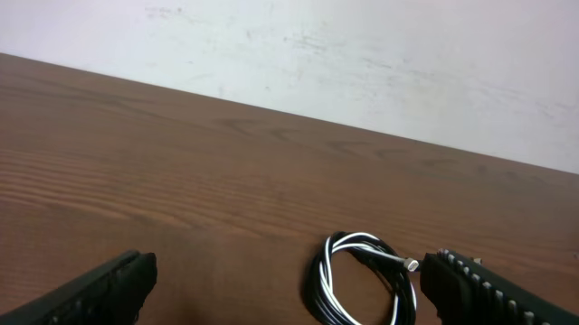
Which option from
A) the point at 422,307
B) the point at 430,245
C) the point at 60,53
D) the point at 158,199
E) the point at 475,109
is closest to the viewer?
the point at 422,307

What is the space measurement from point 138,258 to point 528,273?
1.529ft

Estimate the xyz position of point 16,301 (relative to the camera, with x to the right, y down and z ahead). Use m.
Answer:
(-0.196, 0.099, 0.208)

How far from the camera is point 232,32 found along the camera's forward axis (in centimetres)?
50.6

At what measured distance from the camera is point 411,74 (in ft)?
1.872

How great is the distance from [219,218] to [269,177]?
10.5 cm

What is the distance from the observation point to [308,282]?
0.897ft

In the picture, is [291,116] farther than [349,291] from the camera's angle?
Yes

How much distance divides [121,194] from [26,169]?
0.103 m

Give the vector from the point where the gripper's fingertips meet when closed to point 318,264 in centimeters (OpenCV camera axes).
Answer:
(2.6, 6.1, 17.9)

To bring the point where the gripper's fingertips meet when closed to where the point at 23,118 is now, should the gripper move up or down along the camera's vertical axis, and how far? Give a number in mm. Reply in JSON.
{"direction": "up", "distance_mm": 91}

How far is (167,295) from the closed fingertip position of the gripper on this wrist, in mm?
190

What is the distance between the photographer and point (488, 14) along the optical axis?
20.70 inches

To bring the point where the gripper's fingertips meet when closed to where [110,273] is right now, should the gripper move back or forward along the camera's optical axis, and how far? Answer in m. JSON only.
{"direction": "back", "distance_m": 0.021}

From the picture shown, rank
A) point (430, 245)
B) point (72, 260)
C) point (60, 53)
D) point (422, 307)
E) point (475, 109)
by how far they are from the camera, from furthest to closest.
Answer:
point (475, 109), point (60, 53), point (430, 245), point (422, 307), point (72, 260)

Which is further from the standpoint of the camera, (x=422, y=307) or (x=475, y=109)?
(x=475, y=109)

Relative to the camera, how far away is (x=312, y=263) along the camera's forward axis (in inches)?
11.11

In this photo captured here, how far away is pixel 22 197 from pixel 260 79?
1.274 ft

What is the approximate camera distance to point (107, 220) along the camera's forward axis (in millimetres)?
282

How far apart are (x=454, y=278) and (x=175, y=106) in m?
0.510

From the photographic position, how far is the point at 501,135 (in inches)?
26.10

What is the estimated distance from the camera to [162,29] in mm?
495

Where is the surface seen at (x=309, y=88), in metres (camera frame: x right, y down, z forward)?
(0.035, -0.145, 0.569)

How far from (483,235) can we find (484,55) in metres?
0.356

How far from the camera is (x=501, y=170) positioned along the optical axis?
0.639 meters

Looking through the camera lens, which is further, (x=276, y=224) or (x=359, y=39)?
(x=359, y=39)

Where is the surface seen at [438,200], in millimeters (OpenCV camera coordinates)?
(234, 61, 467)
